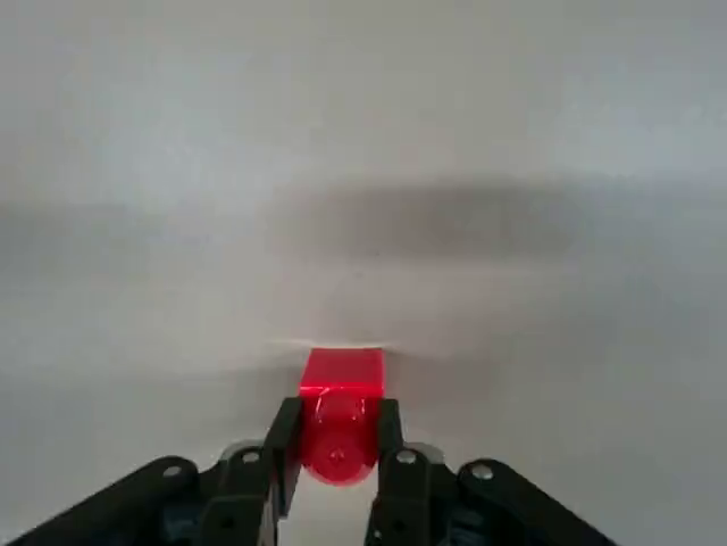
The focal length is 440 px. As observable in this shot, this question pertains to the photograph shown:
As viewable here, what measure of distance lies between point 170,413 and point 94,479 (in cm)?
5.1

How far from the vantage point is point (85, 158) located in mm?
175

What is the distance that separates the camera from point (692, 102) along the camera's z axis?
171 mm

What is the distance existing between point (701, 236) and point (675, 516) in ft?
0.432

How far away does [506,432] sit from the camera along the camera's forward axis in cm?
19.7

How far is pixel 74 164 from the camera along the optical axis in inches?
6.92

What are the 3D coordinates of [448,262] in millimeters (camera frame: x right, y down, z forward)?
(34, -7, 183)

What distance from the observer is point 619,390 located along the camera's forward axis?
0.635 ft

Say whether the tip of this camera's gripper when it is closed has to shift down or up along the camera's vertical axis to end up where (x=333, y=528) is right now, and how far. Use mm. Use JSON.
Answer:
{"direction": "down", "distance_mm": 66}

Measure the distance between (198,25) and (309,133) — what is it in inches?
2.27

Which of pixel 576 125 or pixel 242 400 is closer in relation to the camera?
pixel 576 125

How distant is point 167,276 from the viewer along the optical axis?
0.184 m

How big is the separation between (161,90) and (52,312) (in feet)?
0.343

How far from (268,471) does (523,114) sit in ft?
0.509

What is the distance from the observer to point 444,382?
0.633 feet

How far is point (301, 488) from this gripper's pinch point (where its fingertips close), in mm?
68

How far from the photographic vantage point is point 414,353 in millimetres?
190

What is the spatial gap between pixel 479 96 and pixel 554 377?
0.402 feet

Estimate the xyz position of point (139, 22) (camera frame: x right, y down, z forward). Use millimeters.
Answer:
(-86, -98, 166)

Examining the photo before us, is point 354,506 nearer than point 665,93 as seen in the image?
No

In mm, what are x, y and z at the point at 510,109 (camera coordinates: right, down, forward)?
(57, -66, 172)

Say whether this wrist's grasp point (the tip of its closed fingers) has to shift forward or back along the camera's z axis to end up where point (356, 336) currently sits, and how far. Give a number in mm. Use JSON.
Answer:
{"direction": "forward", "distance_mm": 33}

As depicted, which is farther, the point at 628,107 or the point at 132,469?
the point at 132,469

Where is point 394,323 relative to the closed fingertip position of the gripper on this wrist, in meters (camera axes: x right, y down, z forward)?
(0.021, -0.032, 0.032)

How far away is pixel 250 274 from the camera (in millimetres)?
184
